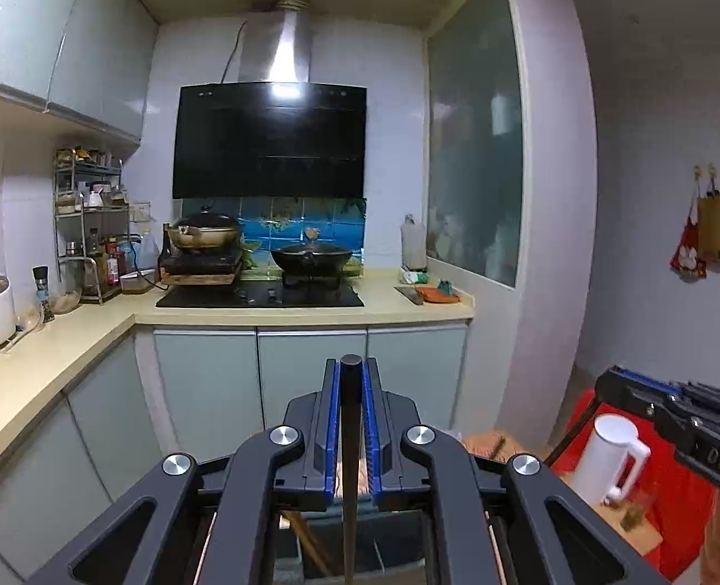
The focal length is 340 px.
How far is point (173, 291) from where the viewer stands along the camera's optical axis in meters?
1.229

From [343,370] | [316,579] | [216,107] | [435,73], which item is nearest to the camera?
[343,370]

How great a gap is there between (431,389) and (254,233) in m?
1.039

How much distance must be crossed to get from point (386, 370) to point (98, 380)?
94.6 centimetres

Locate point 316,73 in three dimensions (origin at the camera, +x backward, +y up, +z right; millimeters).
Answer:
(-1392, 1053, -200)

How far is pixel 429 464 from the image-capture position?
7.2 cm

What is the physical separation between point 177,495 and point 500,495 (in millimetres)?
72

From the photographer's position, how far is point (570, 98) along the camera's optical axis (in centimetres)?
80.8

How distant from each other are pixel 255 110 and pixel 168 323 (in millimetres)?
949

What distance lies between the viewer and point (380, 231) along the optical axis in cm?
164.9

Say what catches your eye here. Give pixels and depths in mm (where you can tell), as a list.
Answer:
- dark chopstick (350, 528)
- dark grey utensil holder (397, 556): 305 mm

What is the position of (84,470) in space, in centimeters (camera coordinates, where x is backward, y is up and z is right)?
(-55.3, -45.2, -68.0)

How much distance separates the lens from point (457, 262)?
136.0 centimetres

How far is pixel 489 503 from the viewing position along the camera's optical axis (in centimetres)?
6.6

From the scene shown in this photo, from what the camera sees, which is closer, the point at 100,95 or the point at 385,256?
the point at 100,95

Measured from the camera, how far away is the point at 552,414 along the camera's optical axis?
1078mm

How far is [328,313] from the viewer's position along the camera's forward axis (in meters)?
1.116

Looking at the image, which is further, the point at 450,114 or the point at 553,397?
the point at 450,114
